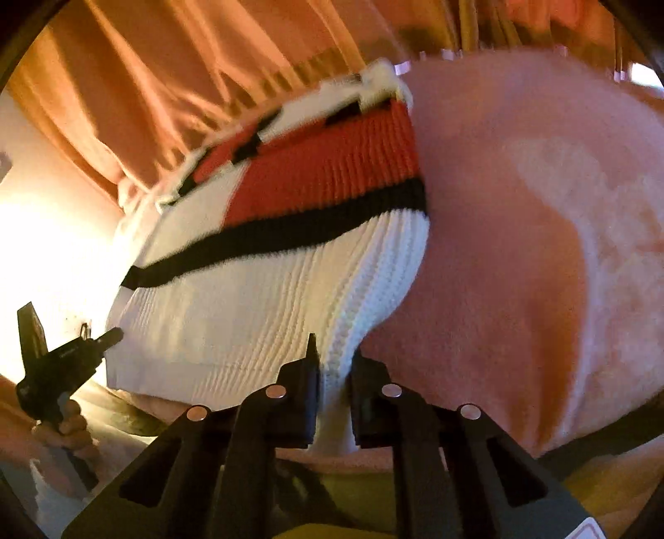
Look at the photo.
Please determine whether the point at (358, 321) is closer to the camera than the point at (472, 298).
yes
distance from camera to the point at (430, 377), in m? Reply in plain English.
Somewhere near 0.131 m.
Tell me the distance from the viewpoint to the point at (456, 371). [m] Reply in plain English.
About 0.125 m from the camera.
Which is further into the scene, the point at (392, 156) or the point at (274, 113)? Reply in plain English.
The point at (274, 113) sits farther back.
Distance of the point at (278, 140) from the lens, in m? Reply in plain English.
Somewhere near 0.310 m.
